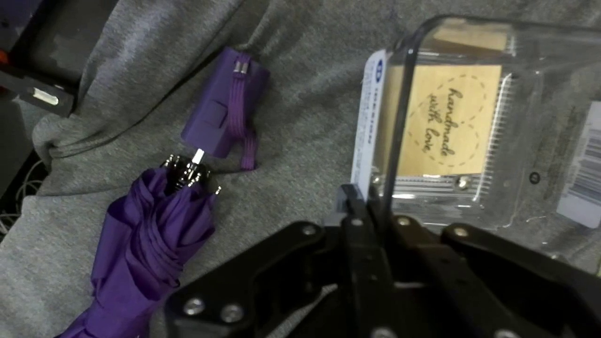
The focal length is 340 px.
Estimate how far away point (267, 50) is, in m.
0.267
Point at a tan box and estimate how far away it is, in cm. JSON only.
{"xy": [446, 125], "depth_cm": 18.5}
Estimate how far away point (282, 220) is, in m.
0.302
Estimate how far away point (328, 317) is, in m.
0.085
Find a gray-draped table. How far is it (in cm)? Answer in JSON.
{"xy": [300, 122], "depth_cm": 28.3}
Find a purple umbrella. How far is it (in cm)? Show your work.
Position in the image: (150, 230)
Edges: (101, 233), (179, 282)
Size in the image = √((179 − 101)² + (282 − 233)²) = 92 px
Real size ≈ 6.8 cm
Depth = focal length × real size / size in the image = 340 × 6.8 / 92 = 25.1 cm
